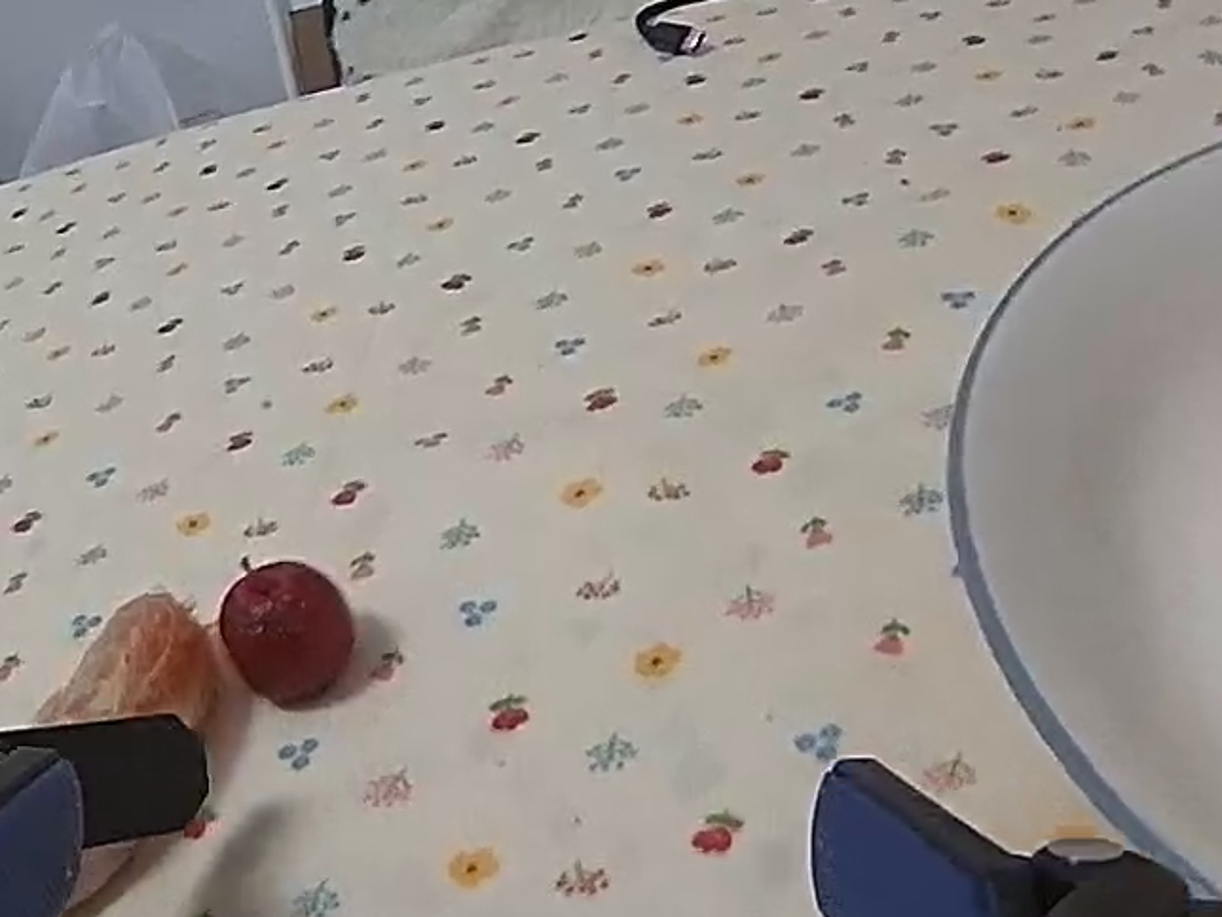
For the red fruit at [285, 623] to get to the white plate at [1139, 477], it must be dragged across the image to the right.
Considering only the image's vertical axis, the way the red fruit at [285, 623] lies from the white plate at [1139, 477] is down.
